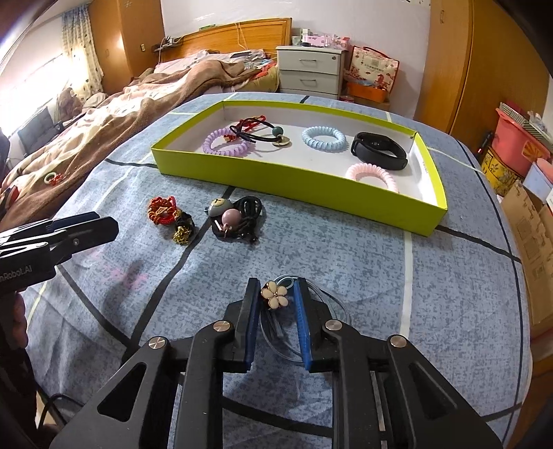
If you measured from the camera, would the spot at (x=161, y=130) or the spot at (x=280, y=154) be closer? -> The spot at (x=280, y=154)
Give me the depth of the spot at (x=174, y=222). -> 15.2 cm
Let me check the distance from the spot at (x=150, y=156) to the spot at (x=174, y=222). -> 15.0 cm
How far is the spot at (x=115, y=345) located from the spot at (x=280, y=154)? -> 22.3 cm
What's the camera depth reading for the spot at (x=150, y=156)? -> 23.4 cm
What is the true 3D distance from the spot at (x=161, y=130) to the spot at (x=353, y=305)? -> 36.3 cm
Looking at this photo, what's the depth of the spot at (x=115, y=345)? -> 9.5 cm
